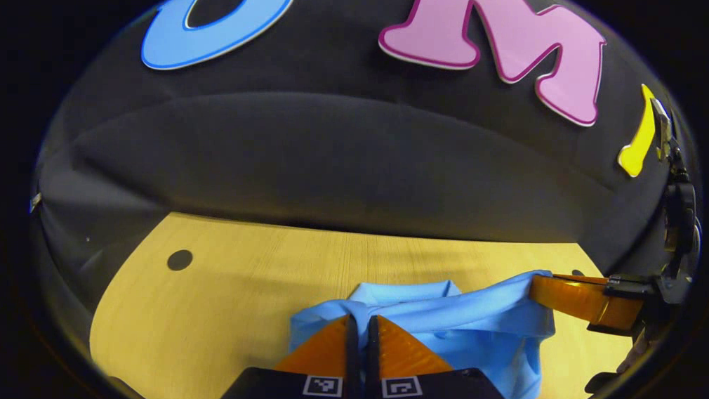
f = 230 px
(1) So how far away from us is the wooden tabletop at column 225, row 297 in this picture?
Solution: 24.7 centimeters
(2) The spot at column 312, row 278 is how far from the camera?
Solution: 30.2 centimeters
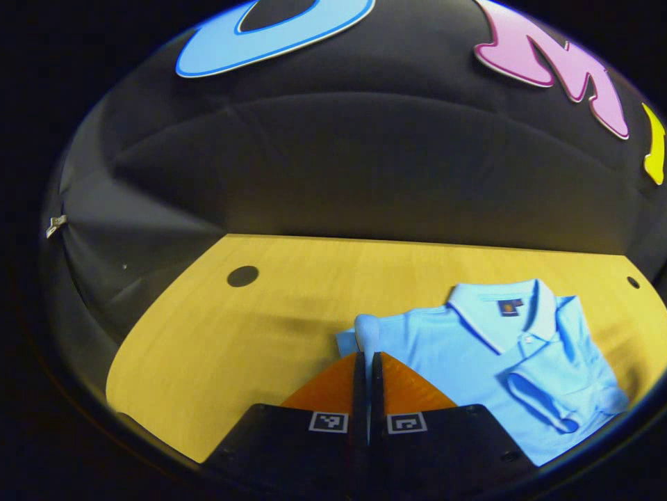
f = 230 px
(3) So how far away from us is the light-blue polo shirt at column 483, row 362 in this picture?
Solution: 14.9 centimeters
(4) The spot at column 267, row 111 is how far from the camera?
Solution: 22.0 centimeters
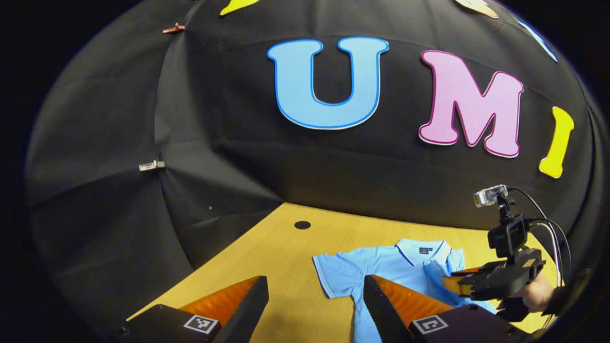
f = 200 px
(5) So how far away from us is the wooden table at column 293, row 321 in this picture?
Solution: 24.3 centimeters
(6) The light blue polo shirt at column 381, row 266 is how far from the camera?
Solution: 38.2 centimeters
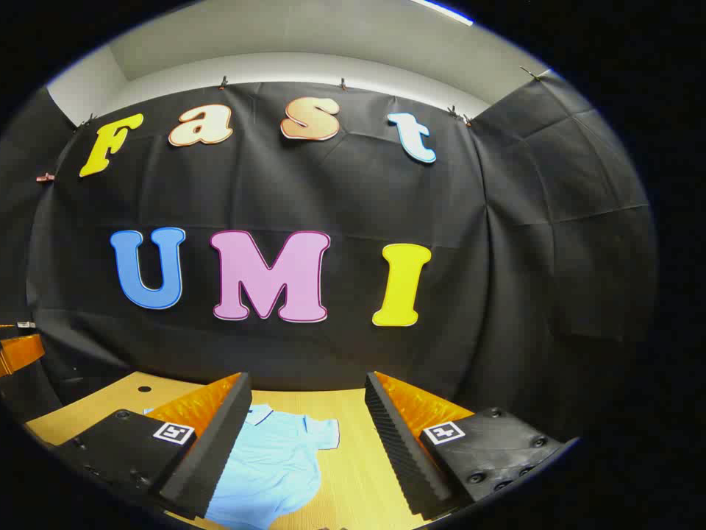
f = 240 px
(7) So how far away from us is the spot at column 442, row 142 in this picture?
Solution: 82.9 centimeters
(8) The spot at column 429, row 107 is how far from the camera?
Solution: 81.9 centimeters
